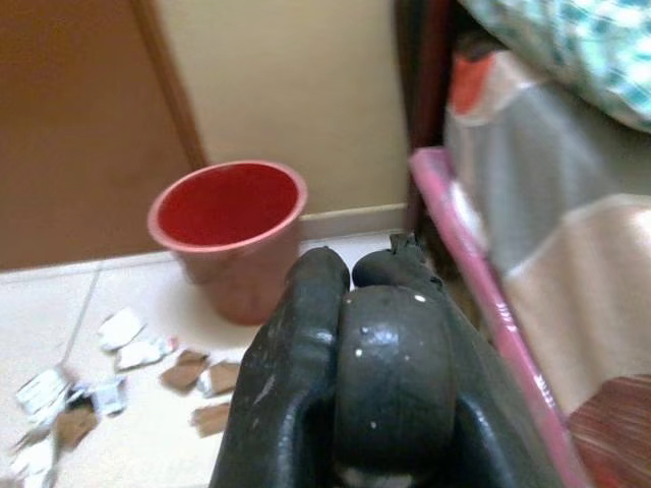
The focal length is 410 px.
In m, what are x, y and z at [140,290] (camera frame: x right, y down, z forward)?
(-0.470, 0.130, 1.033)

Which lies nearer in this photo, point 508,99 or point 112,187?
point 508,99

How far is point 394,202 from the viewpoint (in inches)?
42.81

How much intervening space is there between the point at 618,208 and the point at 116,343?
3.120 ft

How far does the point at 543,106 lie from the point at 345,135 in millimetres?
508

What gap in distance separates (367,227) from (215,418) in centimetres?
58.5

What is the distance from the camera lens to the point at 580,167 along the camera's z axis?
0.419 metres

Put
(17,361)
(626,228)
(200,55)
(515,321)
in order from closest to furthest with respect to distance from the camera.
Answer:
(626,228), (515,321), (200,55), (17,361)

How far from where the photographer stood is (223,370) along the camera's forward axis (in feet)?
2.855

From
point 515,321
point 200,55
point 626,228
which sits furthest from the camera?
point 200,55

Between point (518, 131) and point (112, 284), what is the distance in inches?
38.59

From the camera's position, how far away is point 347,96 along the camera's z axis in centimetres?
87.4

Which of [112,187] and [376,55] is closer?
[376,55]

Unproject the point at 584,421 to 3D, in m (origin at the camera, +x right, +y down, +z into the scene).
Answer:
(0.248, 0.180, 0.412)

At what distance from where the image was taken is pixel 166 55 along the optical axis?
2.581ft

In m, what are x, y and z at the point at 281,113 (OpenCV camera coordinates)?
(-0.104, -0.263, 0.884)

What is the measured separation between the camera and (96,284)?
105.5 centimetres

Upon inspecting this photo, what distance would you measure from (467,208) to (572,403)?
317 millimetres

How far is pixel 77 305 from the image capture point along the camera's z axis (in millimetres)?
1011

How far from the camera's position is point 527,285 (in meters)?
0.499

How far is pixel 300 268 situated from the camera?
8.4 cm

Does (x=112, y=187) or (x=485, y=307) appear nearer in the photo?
(x=485, y=307)

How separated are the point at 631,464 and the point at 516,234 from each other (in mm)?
255
